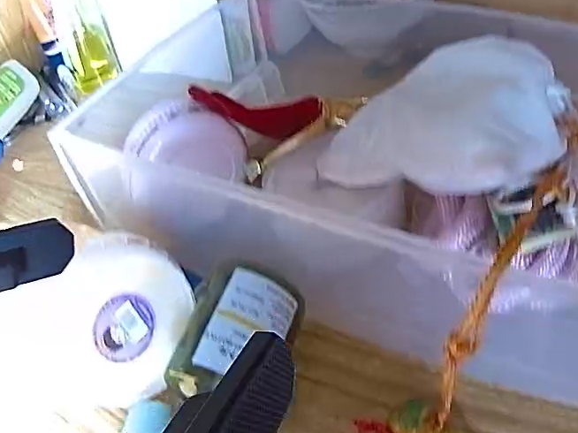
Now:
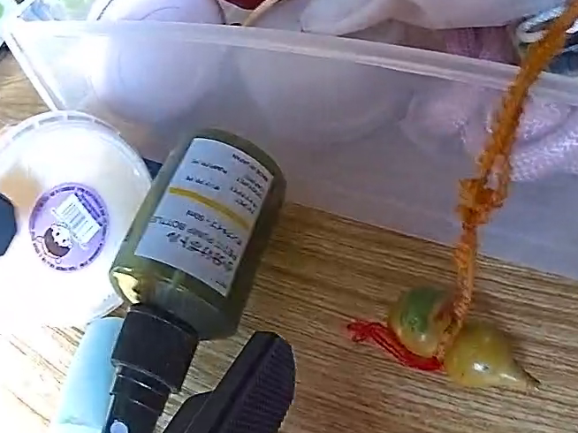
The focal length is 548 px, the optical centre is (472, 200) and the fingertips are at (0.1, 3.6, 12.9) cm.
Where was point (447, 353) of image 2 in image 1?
out of view
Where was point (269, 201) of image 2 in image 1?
[294, 322]
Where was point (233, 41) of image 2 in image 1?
[268, 206]
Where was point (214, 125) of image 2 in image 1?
[247, 254]
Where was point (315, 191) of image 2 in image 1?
[327, 311]
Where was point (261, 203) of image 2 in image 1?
[289, 325]
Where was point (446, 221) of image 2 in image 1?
[432, 345]
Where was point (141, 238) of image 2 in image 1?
[196, 349]
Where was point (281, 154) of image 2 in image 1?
[302, 282]
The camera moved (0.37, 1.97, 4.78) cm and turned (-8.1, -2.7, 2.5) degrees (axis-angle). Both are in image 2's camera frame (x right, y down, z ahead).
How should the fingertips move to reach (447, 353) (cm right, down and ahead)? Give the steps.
In image 1: out of view, so can't triangulate
Depth ≈ 13.4 cm
Right of the camera = (x − centre x) × depth / focal length = (447 − 472) × 13.4 / 548 = -0.6 cm
Down from the camera = (y − centre y) × depth / focal length = (353 − 200) × 13.4 / 548 = 3.7 cm
Offset = (right, down, depth) − fingertips = (-0.6, 3.7, 13.4) − (0.1, 3.6, 12.9) = (-0.7, 0.1, 0.5) cm
Between the fingers? yes
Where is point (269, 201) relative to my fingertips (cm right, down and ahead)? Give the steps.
In image 1: (294, 322)
Lens distortion: significant, but it mostly cancels in the depth
With the camera's turn undone = (294, 322) rotated by (8.1, 2.7, -2.5) degrees = (329, 248)
Shift in x = 329 − 269 = 60 px
Pixels from centre = 329 − 472 = -143 px
Depth = (focal length × move right − pixels from centre × move ahead) / shift = (548 × 0.37 − (-143) × 4.78) / 60 = (202.76 − (-683.54)) / 60 = 886.3 / 60 = 14.8 cm
Right of the camera ≈ -5.8 cm
Down from the camera ≈ 0.0 cm
Offset = (right, down, depth) − fingertips = (-5.8, 0.0, 14.8) − (0.1, 3.6, 12.9) = (-5.9, -3.6, 1.9) cm
Between the fingers? no
